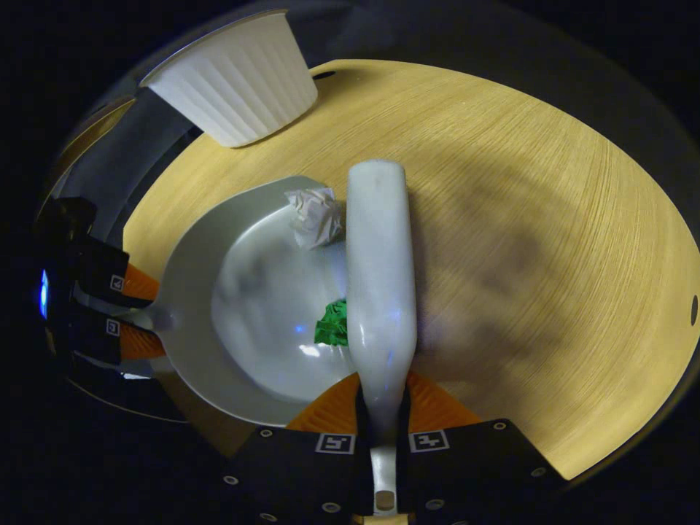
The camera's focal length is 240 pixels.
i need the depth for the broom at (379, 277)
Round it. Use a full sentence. The broom at (379, 277) is at a depth of 11 cm.
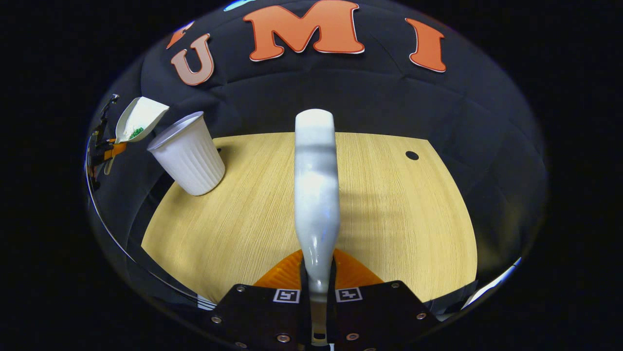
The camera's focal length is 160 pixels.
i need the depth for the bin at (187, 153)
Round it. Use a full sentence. The bin at (187, 153) is at a depth of 28 cm.
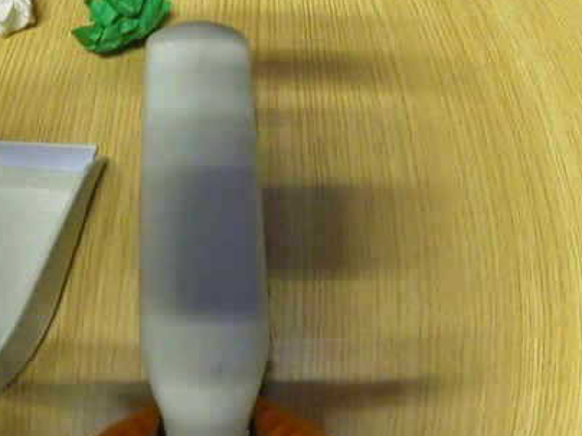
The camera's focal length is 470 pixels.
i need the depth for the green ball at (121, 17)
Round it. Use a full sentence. The green ball at (121, 17) is at a depth of 18 cm.
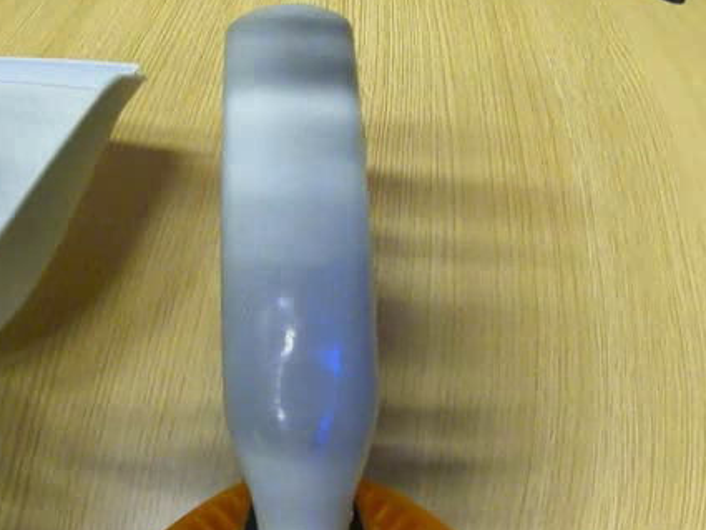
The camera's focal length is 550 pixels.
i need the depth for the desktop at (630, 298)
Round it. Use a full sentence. The desktop at (630, 298) is at a depth of 21 cm.
